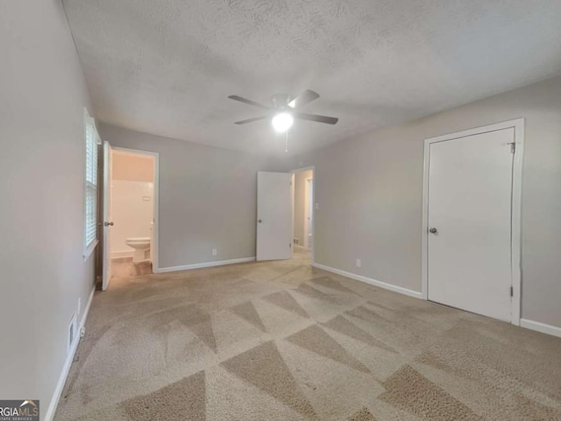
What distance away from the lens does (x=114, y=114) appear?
3.13 metres

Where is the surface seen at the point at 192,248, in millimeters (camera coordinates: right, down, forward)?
(-1521, 676, 4239)

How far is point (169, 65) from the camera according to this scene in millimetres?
2011

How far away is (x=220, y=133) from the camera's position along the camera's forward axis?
12.0ft

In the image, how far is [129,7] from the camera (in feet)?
4.85

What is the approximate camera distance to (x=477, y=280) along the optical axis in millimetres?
2404

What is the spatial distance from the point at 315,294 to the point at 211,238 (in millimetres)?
2284

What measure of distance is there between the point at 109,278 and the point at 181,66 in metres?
3.11

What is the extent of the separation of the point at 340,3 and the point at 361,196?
259cm

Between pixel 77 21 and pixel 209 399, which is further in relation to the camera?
pixel 77 21

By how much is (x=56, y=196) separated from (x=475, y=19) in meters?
2.73

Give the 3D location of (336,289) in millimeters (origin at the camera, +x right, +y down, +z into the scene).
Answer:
(786, 1083, 3203)

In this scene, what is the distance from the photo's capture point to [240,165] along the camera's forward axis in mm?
4715

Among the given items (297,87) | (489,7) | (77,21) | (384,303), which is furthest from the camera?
(384,303)

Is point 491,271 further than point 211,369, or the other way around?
point 491,271

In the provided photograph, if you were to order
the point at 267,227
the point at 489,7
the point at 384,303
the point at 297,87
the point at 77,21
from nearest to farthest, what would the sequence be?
1. the point at 489,7
2. the point at 77,21
3. the point at 297,87
4. the point at 384,303
5. the point at 267,227

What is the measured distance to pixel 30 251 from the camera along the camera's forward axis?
109 centimetres

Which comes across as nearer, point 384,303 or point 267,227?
point 384,303

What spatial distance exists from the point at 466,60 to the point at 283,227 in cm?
388

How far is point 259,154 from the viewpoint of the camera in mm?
4927

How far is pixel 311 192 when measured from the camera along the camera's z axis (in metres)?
6.68

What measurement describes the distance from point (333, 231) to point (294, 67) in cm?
273

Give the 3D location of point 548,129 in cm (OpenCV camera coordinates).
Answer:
(242, -73, 200)
